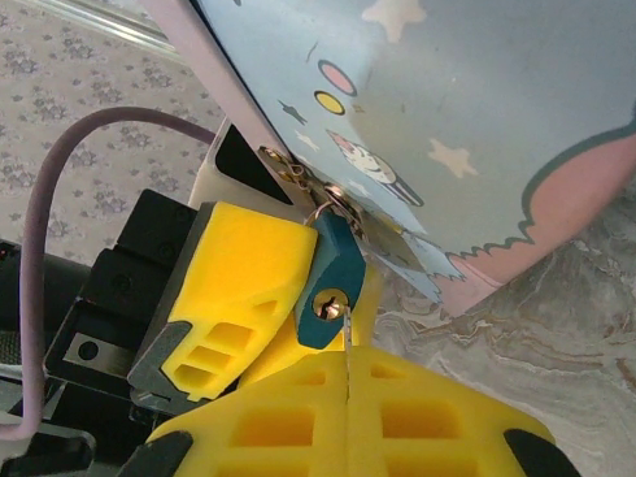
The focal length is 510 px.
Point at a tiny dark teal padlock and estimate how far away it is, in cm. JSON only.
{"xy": [330, 272], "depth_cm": 11.7}
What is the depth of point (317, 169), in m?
0.120
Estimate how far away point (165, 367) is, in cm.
13.7
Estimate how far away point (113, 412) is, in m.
0.246
